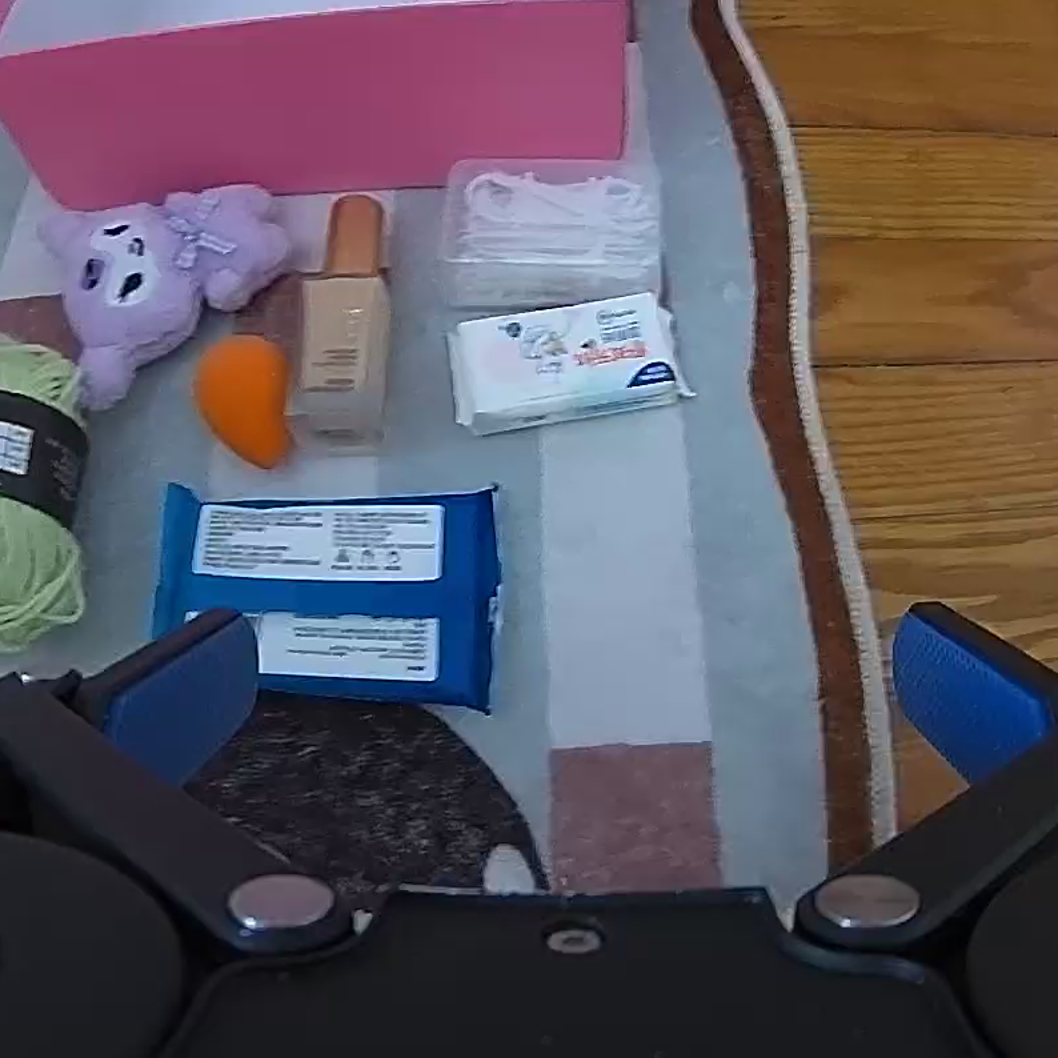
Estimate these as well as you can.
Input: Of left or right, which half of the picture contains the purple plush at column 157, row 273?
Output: left
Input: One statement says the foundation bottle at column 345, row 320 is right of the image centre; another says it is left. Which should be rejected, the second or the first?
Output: the first
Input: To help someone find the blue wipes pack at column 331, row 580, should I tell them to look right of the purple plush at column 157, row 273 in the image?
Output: yes
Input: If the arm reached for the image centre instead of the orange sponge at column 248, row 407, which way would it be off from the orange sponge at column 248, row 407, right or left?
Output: right
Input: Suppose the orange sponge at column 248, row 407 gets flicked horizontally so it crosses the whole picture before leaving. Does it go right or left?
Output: right
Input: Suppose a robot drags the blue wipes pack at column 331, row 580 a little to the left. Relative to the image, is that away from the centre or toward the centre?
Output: away from the centre
